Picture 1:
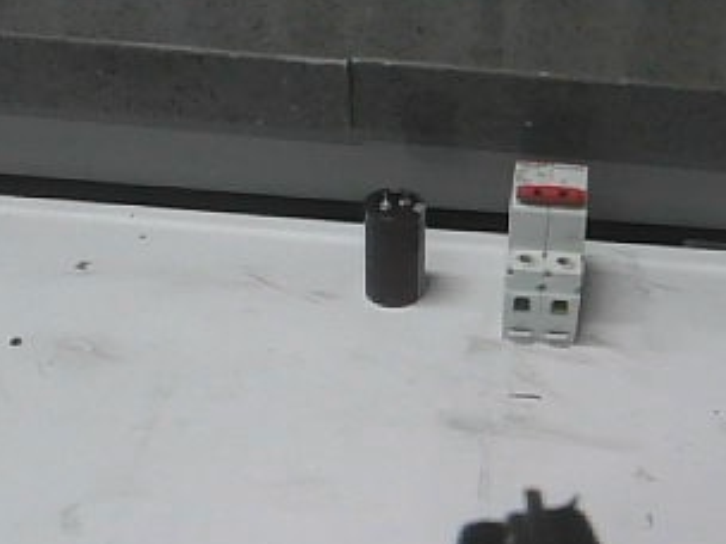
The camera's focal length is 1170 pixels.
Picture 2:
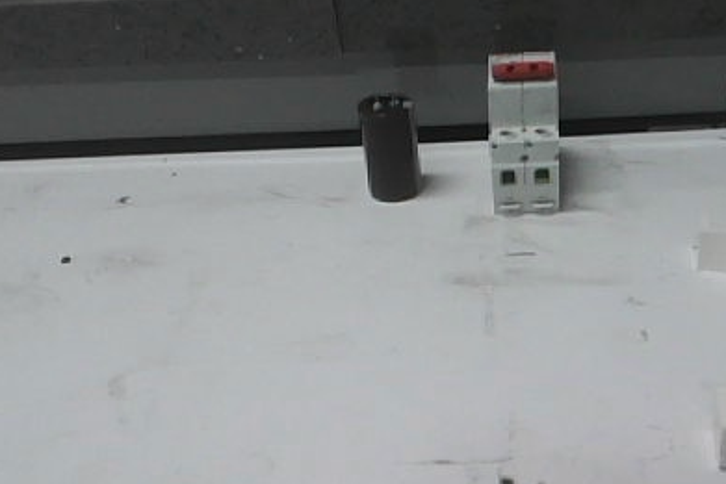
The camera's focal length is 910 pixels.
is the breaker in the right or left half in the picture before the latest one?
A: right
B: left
A
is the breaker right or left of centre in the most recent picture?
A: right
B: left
A
